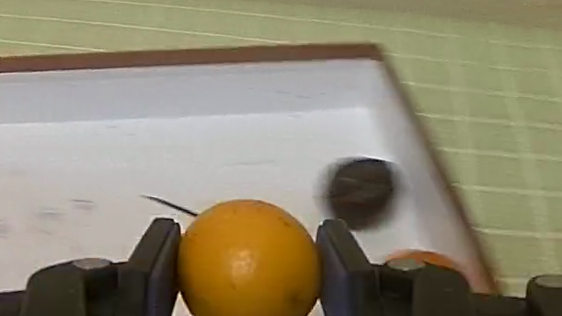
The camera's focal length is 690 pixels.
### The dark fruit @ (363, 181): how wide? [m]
0.036 m

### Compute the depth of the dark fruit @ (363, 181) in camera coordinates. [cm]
32.5 cm

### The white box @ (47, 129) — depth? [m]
0.399 m

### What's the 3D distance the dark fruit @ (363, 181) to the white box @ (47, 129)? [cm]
19.3 cm

